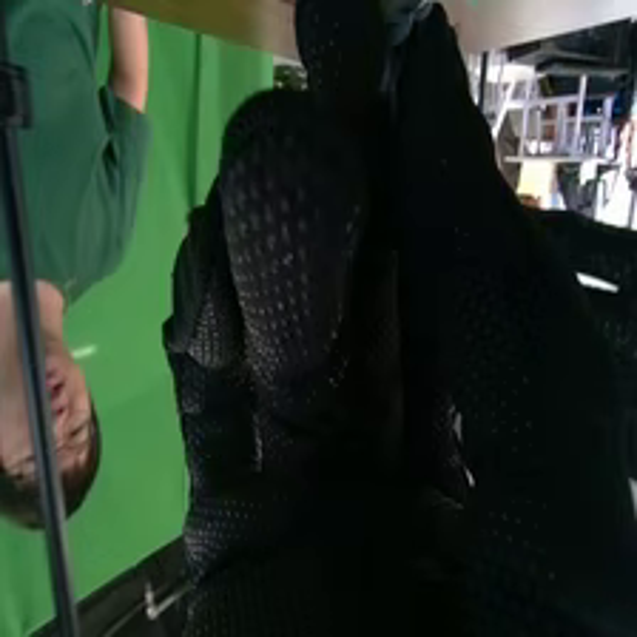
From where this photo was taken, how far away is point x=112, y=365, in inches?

Around 48.8 in

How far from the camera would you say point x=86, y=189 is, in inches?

Around 27.8 in

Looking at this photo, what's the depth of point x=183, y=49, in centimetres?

Around 125.4 cm

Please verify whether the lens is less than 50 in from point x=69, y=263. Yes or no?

Yes

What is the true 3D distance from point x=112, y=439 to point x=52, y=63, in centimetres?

Around 92.2 cm

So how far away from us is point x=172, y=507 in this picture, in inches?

Around 59.6 in

